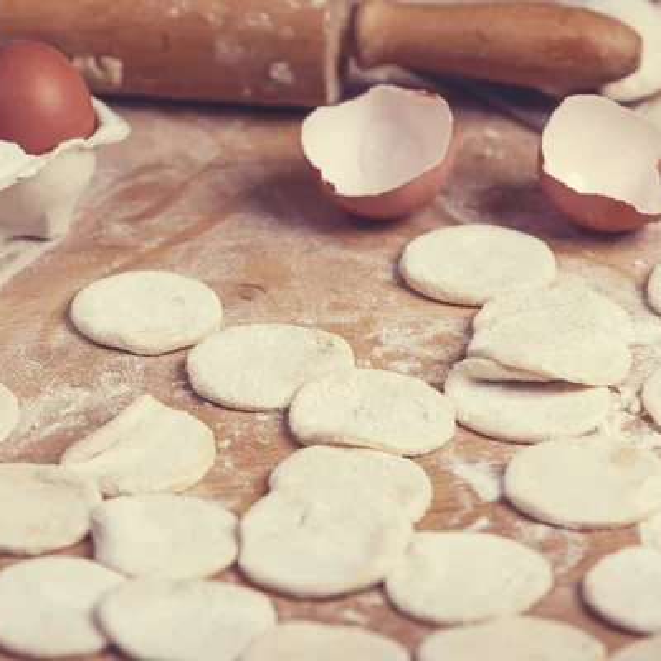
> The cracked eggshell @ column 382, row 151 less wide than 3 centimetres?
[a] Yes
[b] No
[b] No
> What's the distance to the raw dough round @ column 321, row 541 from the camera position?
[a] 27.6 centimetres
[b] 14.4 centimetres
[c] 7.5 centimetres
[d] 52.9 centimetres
[d] 52.9 centimetres
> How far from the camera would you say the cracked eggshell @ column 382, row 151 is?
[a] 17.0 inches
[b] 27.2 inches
[b] 27.2 inches
